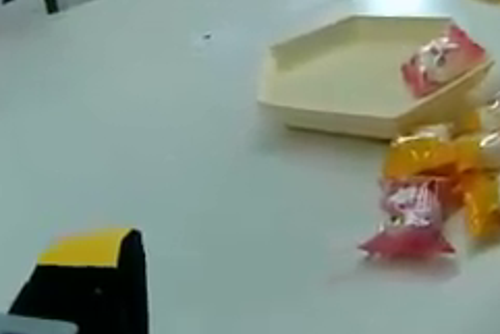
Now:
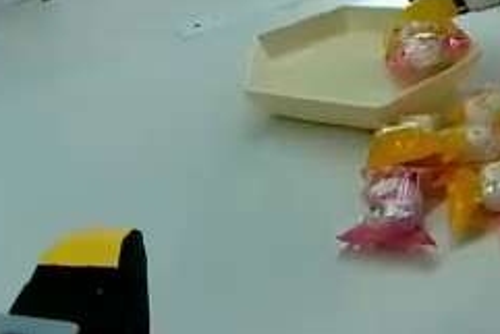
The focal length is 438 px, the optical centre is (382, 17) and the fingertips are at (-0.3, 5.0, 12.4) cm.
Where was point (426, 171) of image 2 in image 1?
[444, 179]
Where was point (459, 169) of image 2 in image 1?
[475, 176]
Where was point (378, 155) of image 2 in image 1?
[395, 165]
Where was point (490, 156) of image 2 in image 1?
out of view
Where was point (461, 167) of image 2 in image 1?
[477, 174]
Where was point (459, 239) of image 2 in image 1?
[476, 246]
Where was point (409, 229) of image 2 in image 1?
[429, 237]
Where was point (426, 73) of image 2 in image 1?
[440, 82]
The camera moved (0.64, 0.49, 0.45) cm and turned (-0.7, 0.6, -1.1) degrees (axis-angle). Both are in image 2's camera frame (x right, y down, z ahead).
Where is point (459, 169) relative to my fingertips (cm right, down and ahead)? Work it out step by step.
Same point in image 1: (475, 176)
Lens distortion: too large to triangulate
Depth ≈ 24.7 cm
Right of the camera ≈ 4.6 cm
Down from the camera ≈ 9.0 cm
Offset = (right, down, depth) - fingertips = (4.6, 9.0, 24.7) - (-0.3, 5.0, 12.4) = (4.9, 4.0, 12.3) cm
Is that point where the fingertips would close? no
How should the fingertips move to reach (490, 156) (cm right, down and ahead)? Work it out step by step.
Same point in image 1: out of view, so can't triangulate
Depth ≈ 25.3 cm
Right of the camera ≈ 6.7 cm
Down from the camera ≈ 8.5 cm
Offset = (right, down, depth) - fingertips = (6.7, 8.5, 25.3) - (-0.3, 5.0, 12.4) = (7.0, 3.5, 12.9) cm
Is that point where the fingertips would close? no
